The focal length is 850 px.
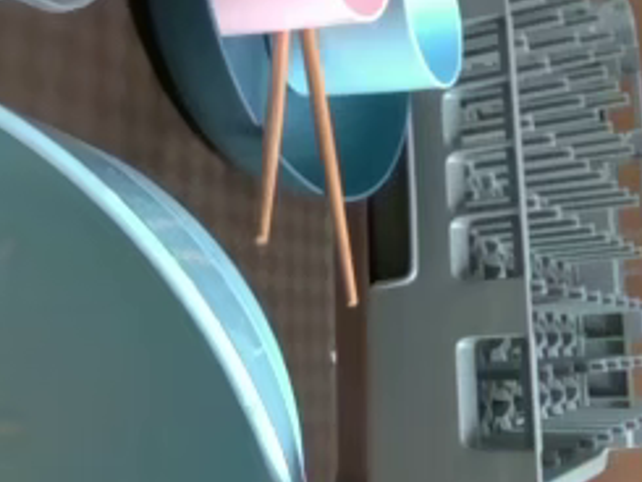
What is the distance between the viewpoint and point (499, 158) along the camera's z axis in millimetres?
502

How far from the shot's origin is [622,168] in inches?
36.66

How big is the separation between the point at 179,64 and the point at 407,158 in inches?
8.15

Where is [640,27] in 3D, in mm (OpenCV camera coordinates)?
(404, -271, 1088)

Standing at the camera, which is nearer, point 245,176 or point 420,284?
point 245,176

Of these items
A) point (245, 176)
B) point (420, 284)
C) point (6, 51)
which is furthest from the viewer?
point (420, 284)

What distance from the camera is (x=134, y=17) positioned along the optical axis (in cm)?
35.8

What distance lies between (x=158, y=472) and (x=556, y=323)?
0.719 m

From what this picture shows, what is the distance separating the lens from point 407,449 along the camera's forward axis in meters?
0.501

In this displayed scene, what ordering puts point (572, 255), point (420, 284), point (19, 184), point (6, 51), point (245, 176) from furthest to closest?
point (572, 255)
point (420, 284)
point (245, 176)
point (6, 51)
point (19, 184)

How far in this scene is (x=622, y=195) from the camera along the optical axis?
83.0 cm

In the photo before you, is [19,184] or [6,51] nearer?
[19,184]

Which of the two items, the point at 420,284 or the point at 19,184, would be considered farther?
the point at 420,284

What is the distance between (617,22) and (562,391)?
15.68 inches

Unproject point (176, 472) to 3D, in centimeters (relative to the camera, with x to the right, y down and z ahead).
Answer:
(-2.2, 3.5, 12.9)

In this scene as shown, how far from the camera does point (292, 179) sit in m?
0.372

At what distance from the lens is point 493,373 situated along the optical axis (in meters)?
0.494

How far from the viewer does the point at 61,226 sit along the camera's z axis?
12.4 centimetres

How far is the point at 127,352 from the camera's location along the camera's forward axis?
128 mm

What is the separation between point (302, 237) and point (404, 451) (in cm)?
14.4

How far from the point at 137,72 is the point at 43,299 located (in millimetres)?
239

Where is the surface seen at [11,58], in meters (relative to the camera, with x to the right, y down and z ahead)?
(-0.110, -0.065, 0.297)
